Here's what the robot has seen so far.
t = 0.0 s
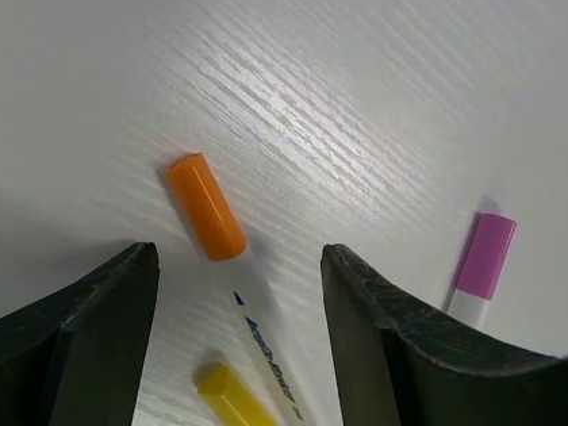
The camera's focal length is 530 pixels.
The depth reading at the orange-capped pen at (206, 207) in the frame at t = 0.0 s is 14.9 cm.
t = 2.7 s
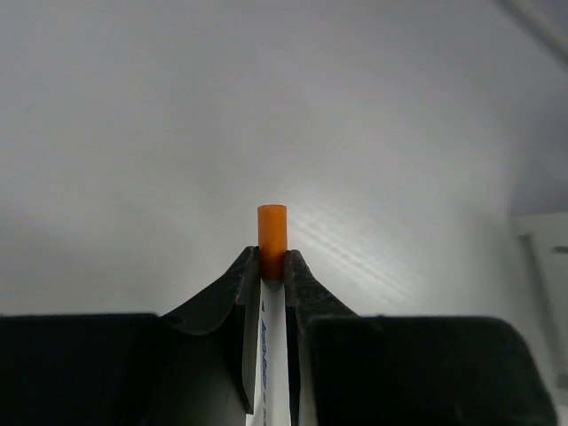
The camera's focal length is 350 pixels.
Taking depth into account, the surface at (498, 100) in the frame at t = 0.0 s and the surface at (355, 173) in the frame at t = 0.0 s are 6.7 cm apart.
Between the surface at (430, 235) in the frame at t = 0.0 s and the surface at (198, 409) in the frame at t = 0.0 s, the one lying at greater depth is the surface at (430, 235) in the frame at t = 0.0 s.
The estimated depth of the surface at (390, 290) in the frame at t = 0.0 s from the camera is 10.7 cm.
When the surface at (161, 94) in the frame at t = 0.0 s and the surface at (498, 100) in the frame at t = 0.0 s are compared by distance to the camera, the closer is the surface at (161, 94) in the frame at t = 0.0 s.
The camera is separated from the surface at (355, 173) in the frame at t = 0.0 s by 17.7 cm.
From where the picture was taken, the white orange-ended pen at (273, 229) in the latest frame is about 14.1 cm away.
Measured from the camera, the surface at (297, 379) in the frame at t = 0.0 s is 17.5 cm away.
